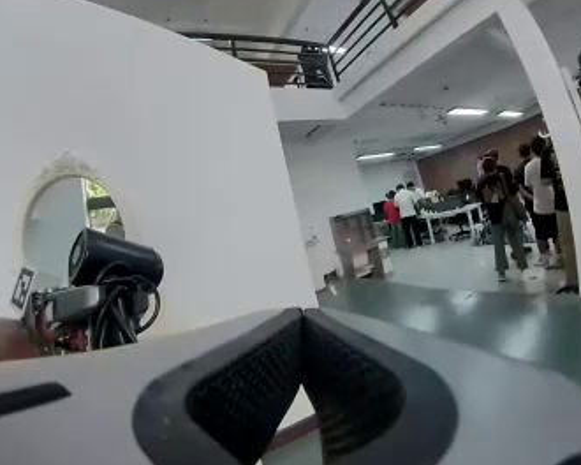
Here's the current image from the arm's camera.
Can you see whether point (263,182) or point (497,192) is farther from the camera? Point (497,192)
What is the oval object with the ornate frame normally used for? Looking at your reflection
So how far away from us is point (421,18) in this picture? 6.3 feet
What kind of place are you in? A large indoor workspace or lab
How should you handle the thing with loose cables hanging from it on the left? Move it gently and keep the cables from snagging or being pulled.
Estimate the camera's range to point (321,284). 15.7 feet
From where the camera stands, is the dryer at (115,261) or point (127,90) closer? The dryer at (115,261)
